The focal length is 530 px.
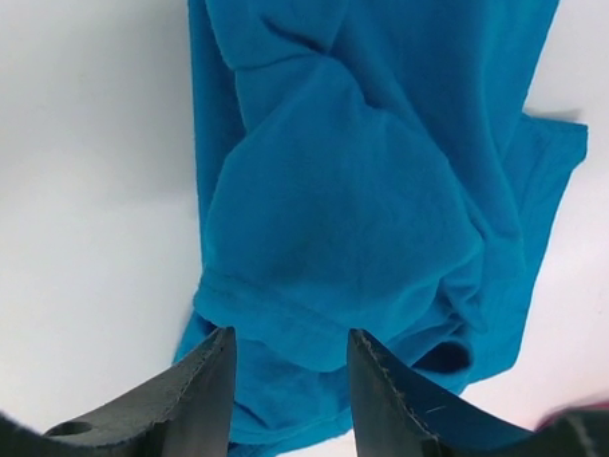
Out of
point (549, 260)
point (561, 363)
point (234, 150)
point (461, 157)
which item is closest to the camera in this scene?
point (234, 150)

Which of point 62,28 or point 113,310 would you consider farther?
point 113,310

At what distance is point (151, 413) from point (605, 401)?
1.363 ft

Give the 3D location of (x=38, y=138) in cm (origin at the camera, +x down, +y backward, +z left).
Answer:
(-2.8, -16.5, 8.4)

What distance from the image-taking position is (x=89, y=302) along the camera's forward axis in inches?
8.01

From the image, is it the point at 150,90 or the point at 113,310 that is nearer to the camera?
the point at 150,90

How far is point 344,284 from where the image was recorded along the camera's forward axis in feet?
0.53

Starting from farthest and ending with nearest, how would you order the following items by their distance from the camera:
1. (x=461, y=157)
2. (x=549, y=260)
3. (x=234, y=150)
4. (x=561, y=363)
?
(x=561, y=363)
(x=549, y=260)
(x=461, y=157)
(x=234, y=150)

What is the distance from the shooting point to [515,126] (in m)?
0.21

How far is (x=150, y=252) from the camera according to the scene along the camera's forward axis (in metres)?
0.20

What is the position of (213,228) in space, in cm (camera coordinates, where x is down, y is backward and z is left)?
(0.0, -15.1, 2.6)

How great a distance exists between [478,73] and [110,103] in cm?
11.7

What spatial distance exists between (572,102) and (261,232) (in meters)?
0.15

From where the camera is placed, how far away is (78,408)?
0.23 meters

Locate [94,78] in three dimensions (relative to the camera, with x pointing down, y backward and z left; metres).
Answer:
(-0.046, -0.161, 0.064)

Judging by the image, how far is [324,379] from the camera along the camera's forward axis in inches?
7.61

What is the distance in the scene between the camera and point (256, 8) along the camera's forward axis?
0.427 ft

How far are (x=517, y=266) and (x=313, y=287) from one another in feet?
0.37

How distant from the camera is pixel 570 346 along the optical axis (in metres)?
0.33

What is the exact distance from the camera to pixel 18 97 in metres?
0.16

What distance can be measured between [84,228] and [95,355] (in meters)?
0.06

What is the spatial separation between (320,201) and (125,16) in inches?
3.10

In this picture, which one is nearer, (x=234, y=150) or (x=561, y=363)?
(x=234, y=150)
